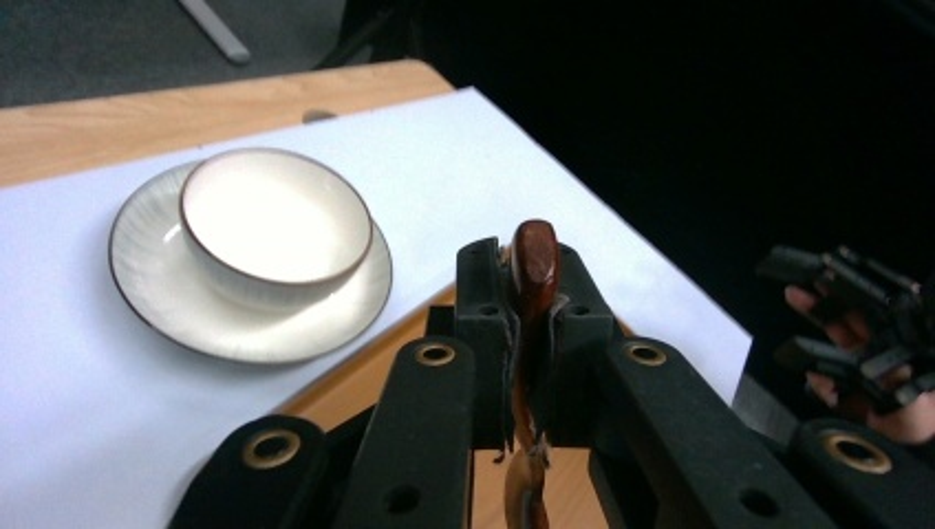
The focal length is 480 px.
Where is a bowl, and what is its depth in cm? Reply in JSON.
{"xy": [276, 223], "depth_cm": 32.9}
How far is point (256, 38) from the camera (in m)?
1.562
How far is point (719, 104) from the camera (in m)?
1.008
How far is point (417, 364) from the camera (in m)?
0.070
